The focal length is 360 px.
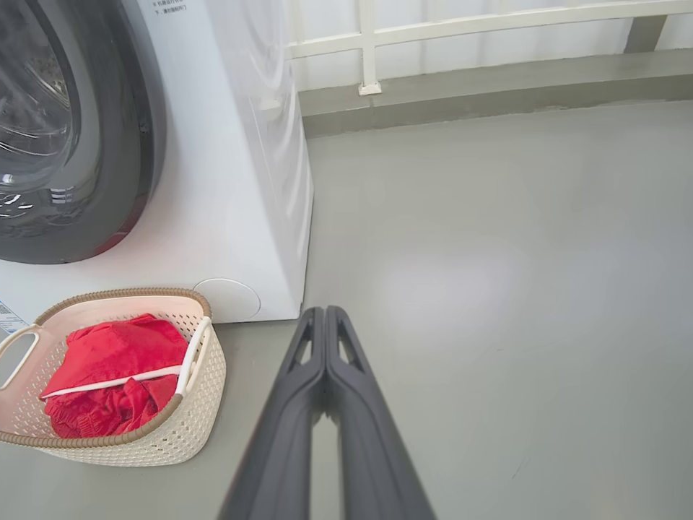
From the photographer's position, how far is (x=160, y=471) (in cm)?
44.6

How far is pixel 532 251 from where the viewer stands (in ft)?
2.244

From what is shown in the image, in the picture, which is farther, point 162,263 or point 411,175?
point 411,175

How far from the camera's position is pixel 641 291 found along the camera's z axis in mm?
589

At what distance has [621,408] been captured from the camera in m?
0.458

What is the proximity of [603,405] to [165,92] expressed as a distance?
63.2cm

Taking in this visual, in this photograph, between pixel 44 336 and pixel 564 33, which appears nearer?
pixel 44 336

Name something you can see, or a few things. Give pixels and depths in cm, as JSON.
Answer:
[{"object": "white railing", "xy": [501, 17], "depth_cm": 108.8}, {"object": "basket", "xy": [197, 426], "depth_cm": 43.1}, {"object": "low grey kerb", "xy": [501, 79], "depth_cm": 118.5}]

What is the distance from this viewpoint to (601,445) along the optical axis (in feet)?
1.411

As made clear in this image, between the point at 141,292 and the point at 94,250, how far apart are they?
100 millimetres

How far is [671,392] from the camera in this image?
46.6 centimetres

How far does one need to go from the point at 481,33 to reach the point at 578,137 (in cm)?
52.8

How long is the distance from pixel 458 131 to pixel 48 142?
1.009 m

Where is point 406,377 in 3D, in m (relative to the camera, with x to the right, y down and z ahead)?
(0.084, 0.168, 0.515)

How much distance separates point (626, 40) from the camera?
1.256 metres

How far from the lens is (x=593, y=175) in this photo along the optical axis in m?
0.841

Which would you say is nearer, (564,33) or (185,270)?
(185,270)

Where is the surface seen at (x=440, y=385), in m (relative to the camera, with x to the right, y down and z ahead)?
(0.129, 0.174, 0.503)
